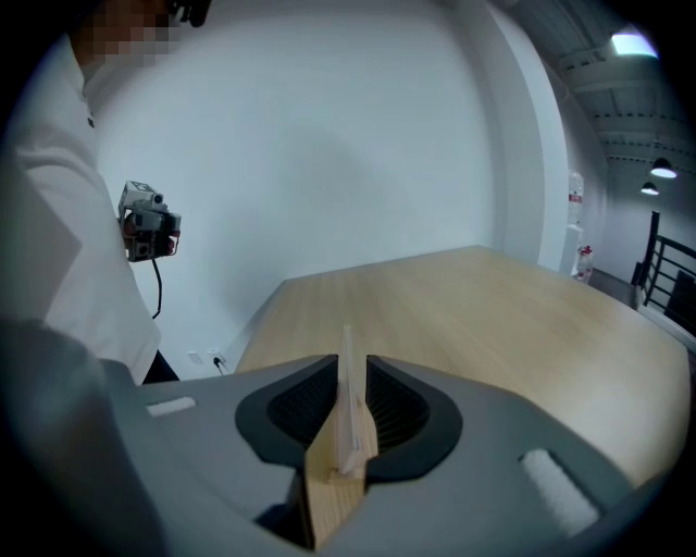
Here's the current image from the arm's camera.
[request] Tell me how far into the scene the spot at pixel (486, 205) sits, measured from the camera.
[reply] 685 millimetres
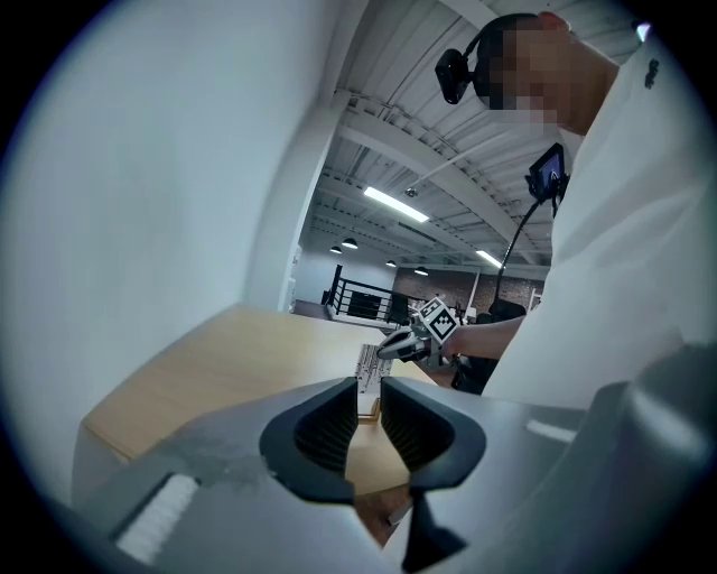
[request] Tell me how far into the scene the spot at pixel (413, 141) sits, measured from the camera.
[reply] 1726 millimetres
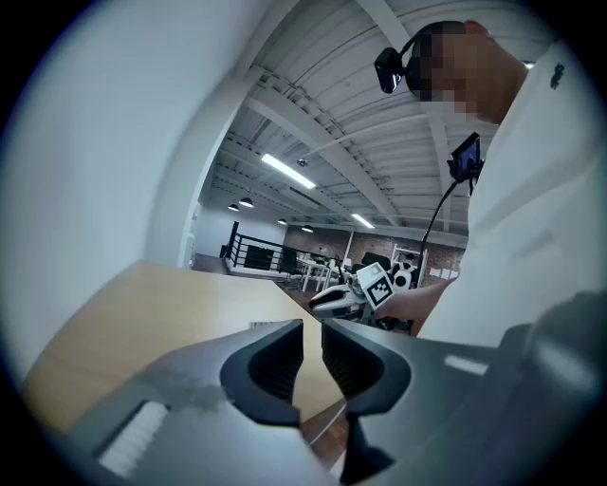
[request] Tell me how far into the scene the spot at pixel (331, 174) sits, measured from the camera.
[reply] 3233 millimetres
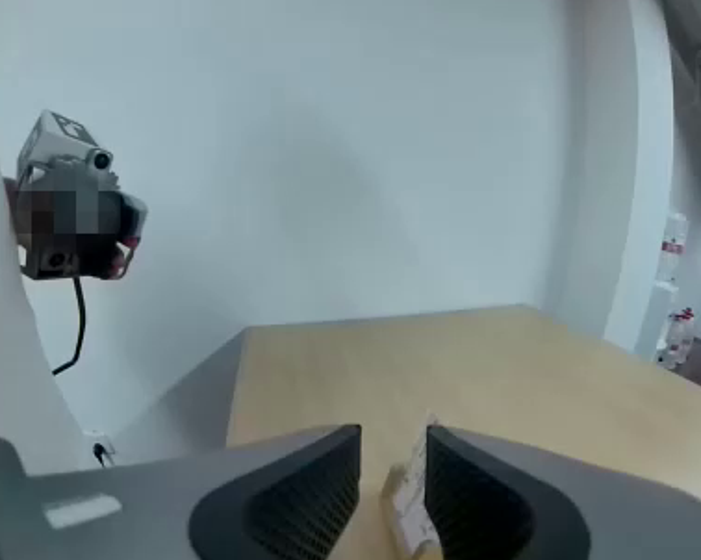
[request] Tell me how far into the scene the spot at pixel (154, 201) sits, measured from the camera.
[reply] 620 millimetres
